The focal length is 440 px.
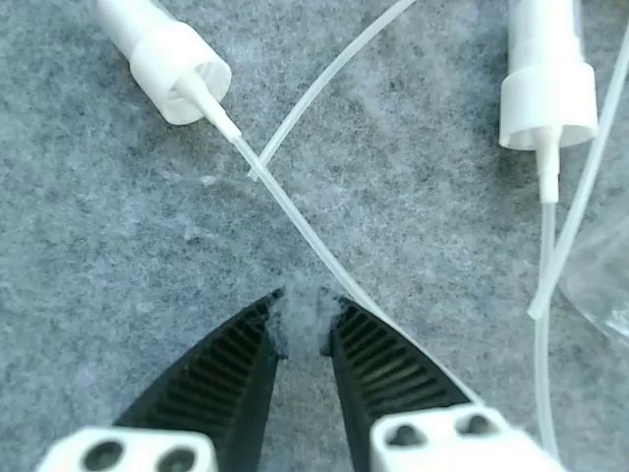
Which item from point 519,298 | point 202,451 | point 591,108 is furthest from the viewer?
point 519,298

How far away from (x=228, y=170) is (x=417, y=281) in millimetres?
65

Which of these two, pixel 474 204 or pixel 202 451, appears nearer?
pixel 202 451

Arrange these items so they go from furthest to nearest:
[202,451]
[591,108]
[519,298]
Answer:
1. [519,298]
2. [591,108]
3. [202,451]

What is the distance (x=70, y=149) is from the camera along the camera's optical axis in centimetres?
13.8

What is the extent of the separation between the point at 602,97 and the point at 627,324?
0.06 meters

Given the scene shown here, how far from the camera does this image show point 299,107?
0.13m

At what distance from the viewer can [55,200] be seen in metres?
0.14

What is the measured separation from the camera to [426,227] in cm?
13.0

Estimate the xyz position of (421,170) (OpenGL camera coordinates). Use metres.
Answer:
(0.031, 0.019, -0.130)

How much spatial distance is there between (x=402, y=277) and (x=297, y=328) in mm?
34

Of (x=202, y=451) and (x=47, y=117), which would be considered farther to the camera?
(x=47, y=117)

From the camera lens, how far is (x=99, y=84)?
0.453ft

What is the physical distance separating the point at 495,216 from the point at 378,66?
0.182 feet

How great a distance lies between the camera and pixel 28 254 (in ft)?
0.45

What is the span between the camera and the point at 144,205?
13.6 cm

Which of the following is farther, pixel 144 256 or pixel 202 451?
pixel 144 256

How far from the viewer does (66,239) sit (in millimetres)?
138

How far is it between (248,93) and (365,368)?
87 millimetres

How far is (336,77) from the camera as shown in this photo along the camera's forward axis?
0.434 feet

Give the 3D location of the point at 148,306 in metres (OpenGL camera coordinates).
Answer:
(-0.050, -0.022, -0.135)

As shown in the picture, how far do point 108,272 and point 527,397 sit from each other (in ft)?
0.42

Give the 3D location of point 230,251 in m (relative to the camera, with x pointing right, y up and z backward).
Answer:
(-0.025, -0.005, -0.134)
